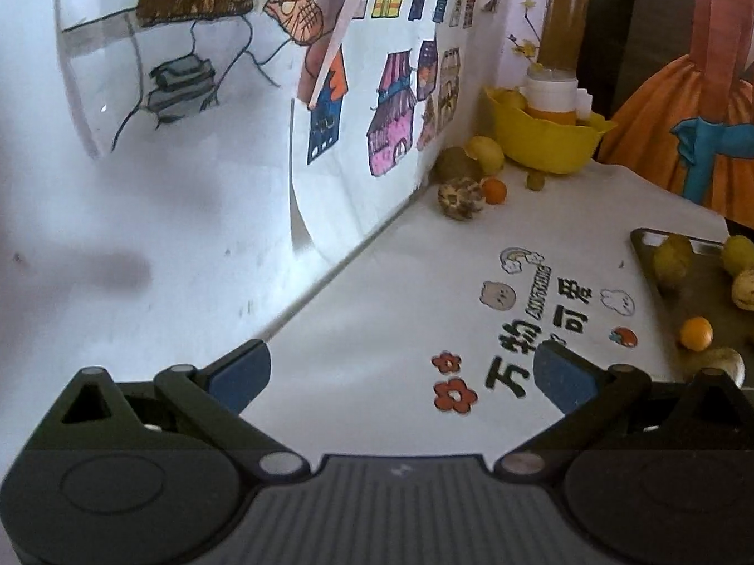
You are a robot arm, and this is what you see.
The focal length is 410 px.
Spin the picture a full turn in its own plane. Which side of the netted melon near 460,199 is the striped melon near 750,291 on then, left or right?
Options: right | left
right
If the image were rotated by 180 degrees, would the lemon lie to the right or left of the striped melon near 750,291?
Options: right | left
right
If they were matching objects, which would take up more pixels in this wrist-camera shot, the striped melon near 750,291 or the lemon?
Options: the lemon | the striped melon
the striped melon
